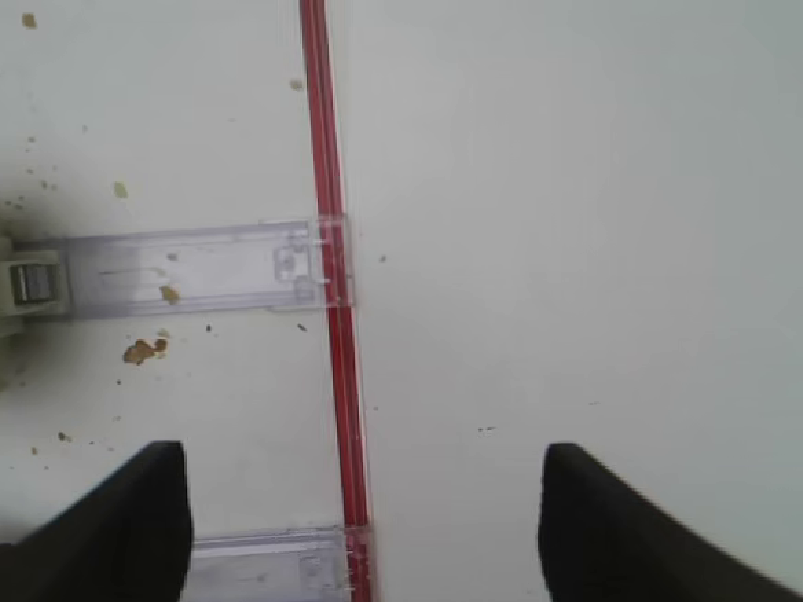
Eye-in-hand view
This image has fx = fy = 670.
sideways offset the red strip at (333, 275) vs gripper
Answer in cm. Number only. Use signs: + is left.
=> 1.3
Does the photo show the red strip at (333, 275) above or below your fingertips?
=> above
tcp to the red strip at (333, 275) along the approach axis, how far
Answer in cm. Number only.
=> 16.6
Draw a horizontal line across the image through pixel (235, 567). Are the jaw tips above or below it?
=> above
